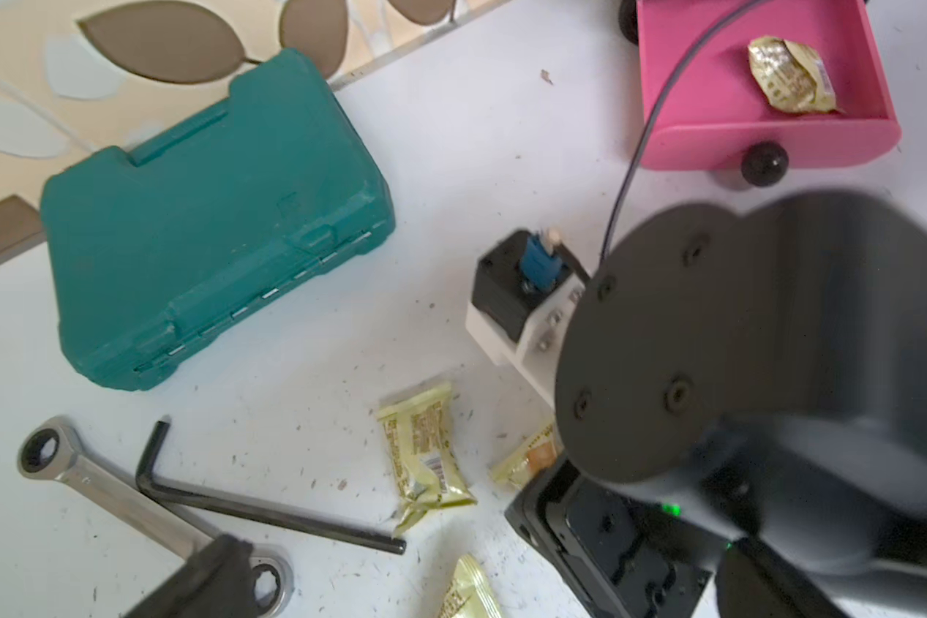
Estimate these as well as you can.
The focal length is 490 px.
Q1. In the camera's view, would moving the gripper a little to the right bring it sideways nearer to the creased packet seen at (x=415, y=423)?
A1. no

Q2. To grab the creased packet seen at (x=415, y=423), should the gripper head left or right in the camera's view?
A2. left

